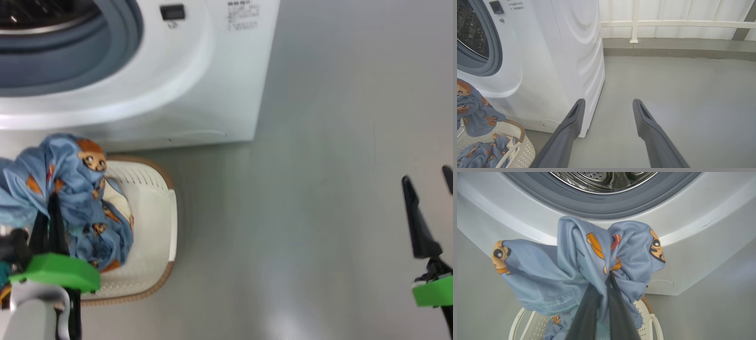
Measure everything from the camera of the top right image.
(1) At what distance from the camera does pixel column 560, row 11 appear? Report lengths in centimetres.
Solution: 24.3 centimetres.
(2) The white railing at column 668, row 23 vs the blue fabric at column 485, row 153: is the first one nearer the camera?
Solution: No.
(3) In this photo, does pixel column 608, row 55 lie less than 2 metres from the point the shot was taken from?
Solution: Yes.
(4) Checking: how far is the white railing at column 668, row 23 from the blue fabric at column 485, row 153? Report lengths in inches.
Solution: Somewhere around 48.4 inches.
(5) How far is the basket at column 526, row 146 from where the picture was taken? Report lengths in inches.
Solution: Its depth is about 14.9 inches.
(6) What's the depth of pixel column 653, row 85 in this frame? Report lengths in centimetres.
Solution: I'd say 70.4 centimetres.
